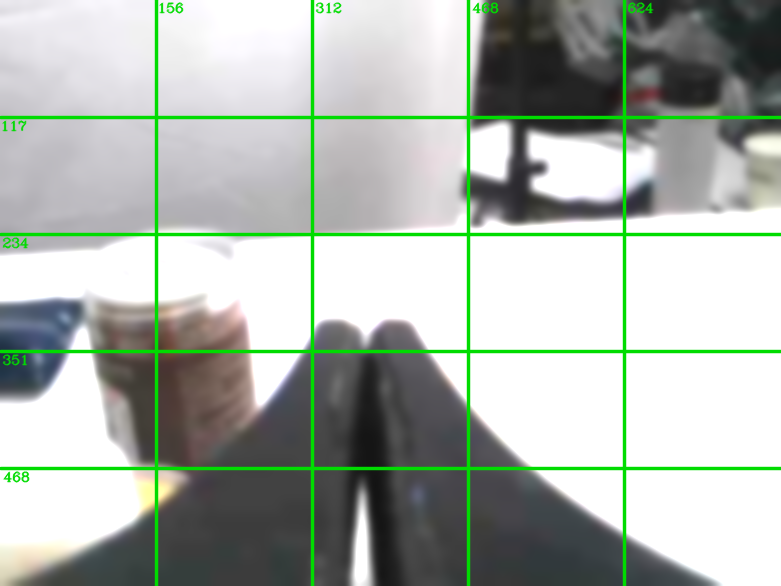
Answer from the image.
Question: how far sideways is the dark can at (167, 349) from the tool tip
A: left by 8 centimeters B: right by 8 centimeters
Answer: A

